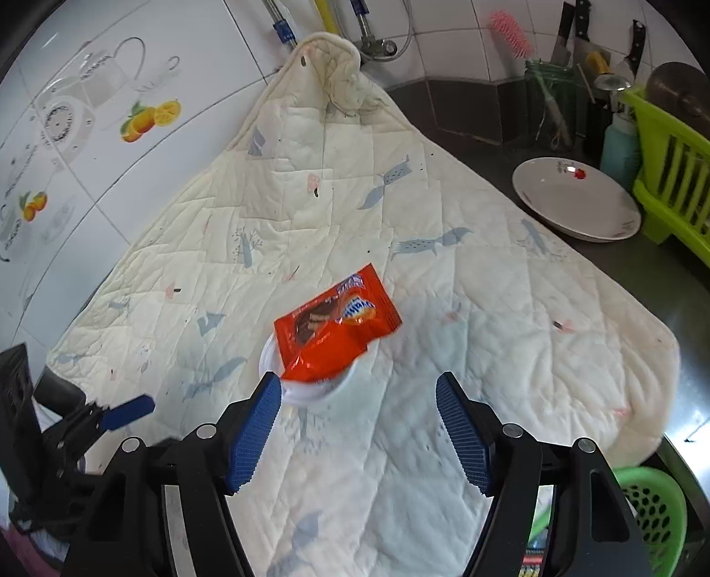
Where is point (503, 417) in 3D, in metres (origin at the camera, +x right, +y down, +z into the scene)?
(0.107, 0.091, 0.165)

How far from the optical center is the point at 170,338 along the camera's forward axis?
34.1 centimetres

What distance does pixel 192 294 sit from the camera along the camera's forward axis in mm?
367

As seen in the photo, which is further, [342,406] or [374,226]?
[374,226]

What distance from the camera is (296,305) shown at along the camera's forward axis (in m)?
0.30

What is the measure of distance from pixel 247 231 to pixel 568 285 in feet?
1.27

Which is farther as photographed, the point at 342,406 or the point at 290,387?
the point at 290,387

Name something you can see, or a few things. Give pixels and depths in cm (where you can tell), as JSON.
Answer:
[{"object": "wrapper", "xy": [334, 328], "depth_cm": 20.5}, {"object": "knife holder", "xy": [597, 121]}, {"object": "white bowl", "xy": [579, 201], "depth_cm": 26.9}]

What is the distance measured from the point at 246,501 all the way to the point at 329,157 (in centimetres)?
39.5

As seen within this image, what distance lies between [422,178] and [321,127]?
142 mm

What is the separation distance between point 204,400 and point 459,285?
291mm

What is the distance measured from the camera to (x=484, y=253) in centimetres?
25.8

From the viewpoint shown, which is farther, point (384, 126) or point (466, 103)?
point (466, 103)

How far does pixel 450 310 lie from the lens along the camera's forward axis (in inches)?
9.31

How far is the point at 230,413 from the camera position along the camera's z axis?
0.08 m

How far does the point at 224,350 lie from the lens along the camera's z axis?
0.964ft

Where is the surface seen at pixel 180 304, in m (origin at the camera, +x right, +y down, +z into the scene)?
(-0.266, 0.021, 0.365)

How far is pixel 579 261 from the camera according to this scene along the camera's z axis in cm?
21.3
